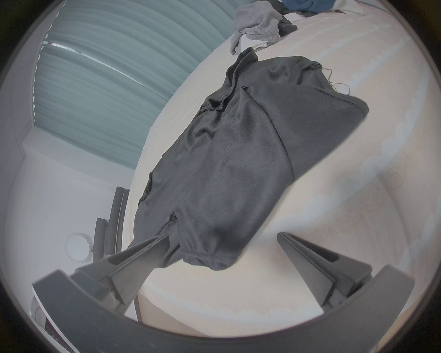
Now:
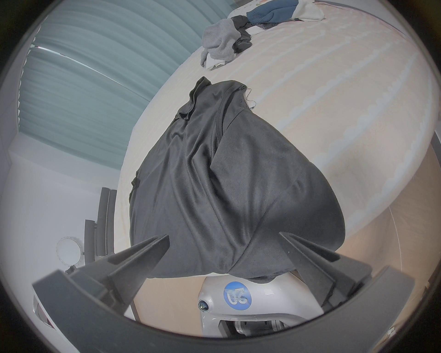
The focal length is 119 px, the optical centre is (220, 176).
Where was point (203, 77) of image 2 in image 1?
[249, 49]
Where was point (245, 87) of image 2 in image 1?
[320, 66]
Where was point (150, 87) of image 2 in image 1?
[168, 86]
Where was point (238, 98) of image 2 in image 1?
[315, 79]
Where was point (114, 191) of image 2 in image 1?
[127, 191]
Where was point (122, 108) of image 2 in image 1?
[139, 107]
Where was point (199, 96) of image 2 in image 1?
[242, 76]
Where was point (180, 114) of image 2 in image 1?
[211, 101]
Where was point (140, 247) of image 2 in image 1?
on the gripper
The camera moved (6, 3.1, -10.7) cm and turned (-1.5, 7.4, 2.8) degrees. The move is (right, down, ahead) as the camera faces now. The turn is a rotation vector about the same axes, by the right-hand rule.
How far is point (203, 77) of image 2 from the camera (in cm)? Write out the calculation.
Same point in image 1: (249, 49)
Lens distortion: too large to triangulate
Depth ≈ 23.4 cm
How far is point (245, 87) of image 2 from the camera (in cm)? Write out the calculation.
Same point in image 1: (320, 66)
Lens distortion: too large to triangulate
Depth ≈ 21.0 cm
